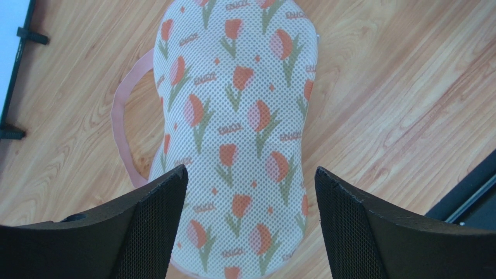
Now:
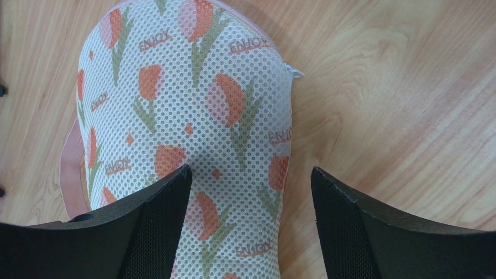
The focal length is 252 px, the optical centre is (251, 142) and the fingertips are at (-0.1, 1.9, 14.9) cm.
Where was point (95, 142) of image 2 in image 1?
[184, 65]
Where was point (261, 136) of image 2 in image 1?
[301, 67]
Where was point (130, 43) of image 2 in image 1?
[218, 4]
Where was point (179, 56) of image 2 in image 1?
[254, 15]
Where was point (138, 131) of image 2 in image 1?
[224, 56]
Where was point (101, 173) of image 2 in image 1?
[189, 84]
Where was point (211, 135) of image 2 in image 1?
[271, 63]
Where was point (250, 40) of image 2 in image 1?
[297, 13]
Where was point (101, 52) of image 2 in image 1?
[192, 8]
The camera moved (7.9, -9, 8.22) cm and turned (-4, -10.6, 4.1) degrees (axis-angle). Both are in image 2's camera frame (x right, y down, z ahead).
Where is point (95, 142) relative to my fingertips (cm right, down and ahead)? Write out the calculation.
In image 1: (184, 65)
Lens distortion: small
With the camera's turn undone = (184, 65) rotated by (4, 10.6, -4.1) degrees = (225, 52)
Disparity in x = 225 - 95 = 130 px
Pixels from centre = 225 - 251 = -26 px
Depth = (focal length * move right - pixels from centre * move ahead) / disparity = (252 * 7.9 - (-26) * 8.22) / 130 = (1990.8 - (-213.72)) / 130 = 2204.52 / 130 = 17.0 cm
Right of the camera = (x - centre x) * depth / focal length = (95 - 251) * 17.0 / 252 = -10.5 cm
Down from the camera = (y - centre y) * depth / focal length = (142 - 142) * 17.0 / 252 = 0.0 cm
From the fingertips = (right, down, depth) - fingertips = (-10.5, 0.0, 17.0) - (-0.1, 1.9, 14.9) = (-10.4, -1.9, 2.1) cm
Would the fingertips close on that exact spot? no
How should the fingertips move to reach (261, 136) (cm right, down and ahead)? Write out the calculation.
In image 1: (301, 67)
Lens distortion: small
With the camera's turn undone = (301, 67) rotated by (4, 10.6, -4.1) degrees = (347, 37)
Disparity in y = 37 - 136 = -99 px
Pixels from centre = 37 - 142 = -105 px
Depth = (focal length * move down - pixels from centre * move ahead) / disparity = (252 * (-9) - (-105) * 8.22) / (-99) = (-2268 - (-863.1)) / (-99) = -1404.9 / (-99) = 14.2 cm
Right of the camera = (x - centre x) * depth / focal length = (261 - 251) * 14.2 / 252 = 0.6 cm
Down from the camera = (y - centre y) * depth / focal length = (136 - 142) * 14.2 / 252 = -0.3 cm
From the fingertips = (right, down, depth) - fingertips = (0.6, -0.3, 14.2) - (-0.1, 1.9, 14.9) = (0.7, -2.2, -0.7) cm
Would the fingertips close on that exact spot? no
